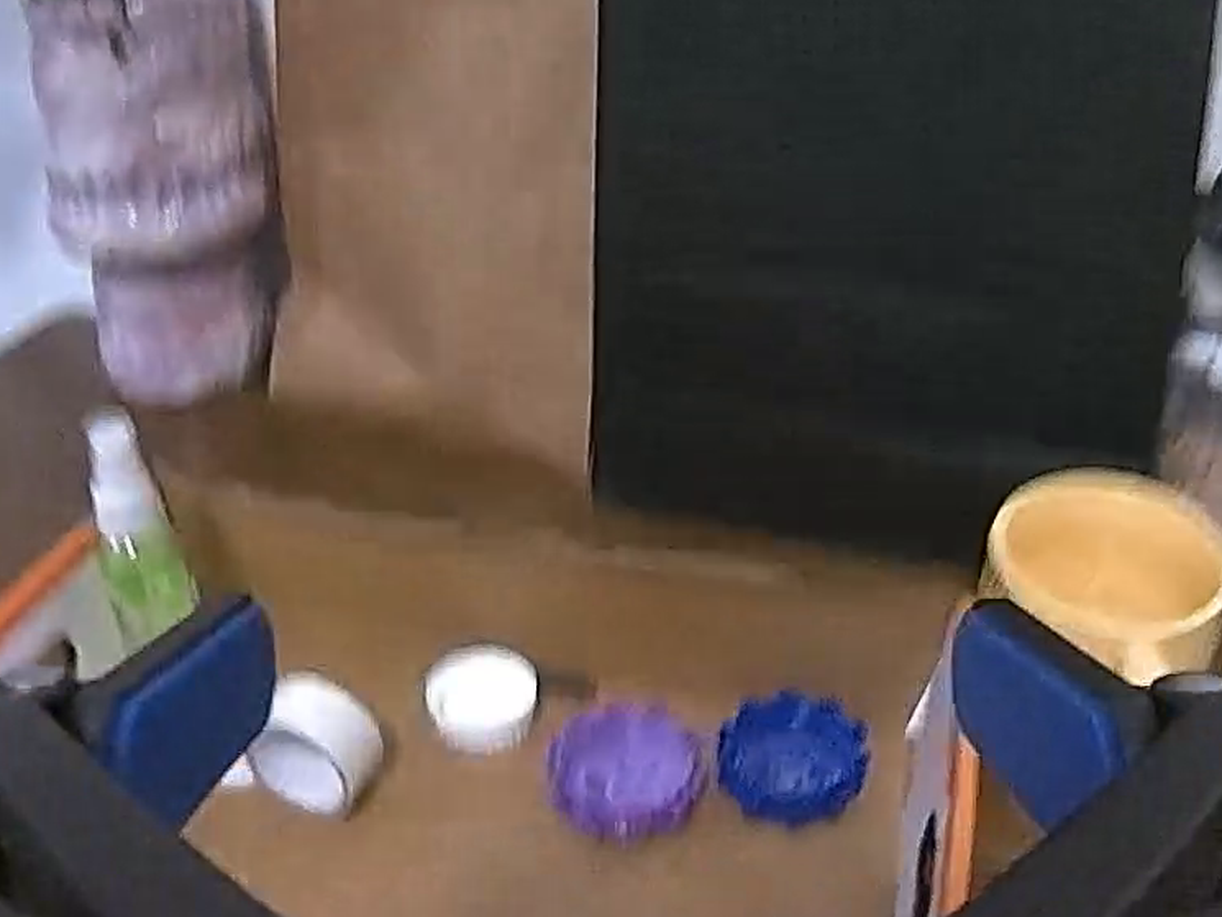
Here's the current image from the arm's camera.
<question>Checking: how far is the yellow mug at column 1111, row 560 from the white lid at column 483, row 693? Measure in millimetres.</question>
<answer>245 mm</answer>
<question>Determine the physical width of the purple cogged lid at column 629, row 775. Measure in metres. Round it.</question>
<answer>0.05 m</answer>
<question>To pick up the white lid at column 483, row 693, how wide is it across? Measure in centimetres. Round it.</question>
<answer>4 cm</answer>
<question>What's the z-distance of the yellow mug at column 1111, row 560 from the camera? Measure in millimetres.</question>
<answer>439 mm</answer>
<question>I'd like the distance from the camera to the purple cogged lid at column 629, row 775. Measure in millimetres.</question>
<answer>400 mm</answer>
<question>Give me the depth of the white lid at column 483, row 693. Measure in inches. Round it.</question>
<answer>17 in</answer>
